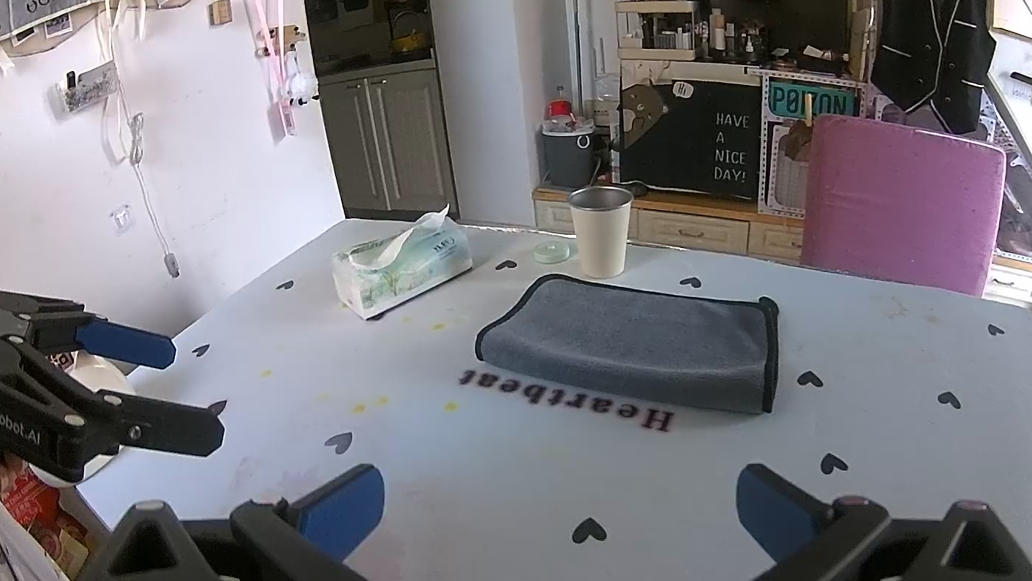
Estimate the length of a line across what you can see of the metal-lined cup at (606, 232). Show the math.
True size ≈ 6.7 cm
Opposite edges: (575, 232), (627, 232)
Size in pixels = 627 − 575 = 52 px
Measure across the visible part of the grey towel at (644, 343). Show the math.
True size ≈ 30.4 cm
Opposite edges: (488, 326), (778, 358)
Size in pixels = √((778 − 488)² + (358 − 326)²) = 292 px
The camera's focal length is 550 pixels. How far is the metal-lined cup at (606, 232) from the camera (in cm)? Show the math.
Depth = focal length × true size ÷ size in pixels = 550 × 6.7 ÷ 52 = 70.9 cm
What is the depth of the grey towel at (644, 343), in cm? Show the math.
Depth = focal length × true size ÷ size in pixels = 550 × 30.4 ÷ 292 = 57.3 cm
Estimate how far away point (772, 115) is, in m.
1.867
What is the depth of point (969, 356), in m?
0.509
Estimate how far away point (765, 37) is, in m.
1.900
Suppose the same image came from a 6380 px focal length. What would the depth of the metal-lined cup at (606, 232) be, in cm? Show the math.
Depth = focal length × true size ÷ size in pixels = 6380 × 6.7 ÷ 52 = 822.0 cm
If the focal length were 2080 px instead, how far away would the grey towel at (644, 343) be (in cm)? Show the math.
Depth = focal length × true size ÷ size in pixels = 2080 × 30.4 ÷ 292 = 216.5 cm
